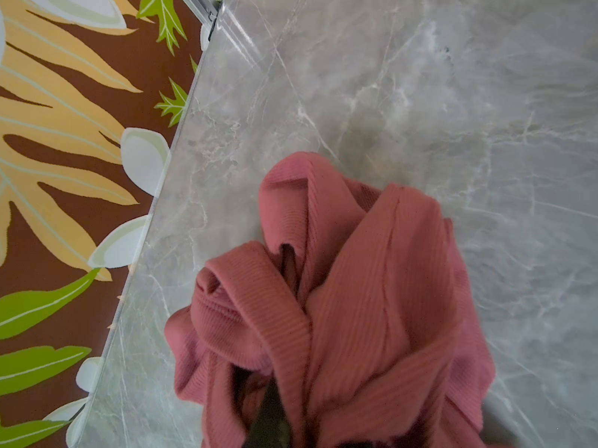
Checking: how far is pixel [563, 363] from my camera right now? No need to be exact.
5 inches
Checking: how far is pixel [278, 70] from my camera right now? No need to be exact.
9 inches
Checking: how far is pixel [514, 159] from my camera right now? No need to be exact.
6 inches
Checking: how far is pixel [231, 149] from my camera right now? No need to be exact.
9 inches
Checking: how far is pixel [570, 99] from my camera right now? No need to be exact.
6 inches
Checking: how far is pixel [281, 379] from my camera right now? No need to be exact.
3 inches
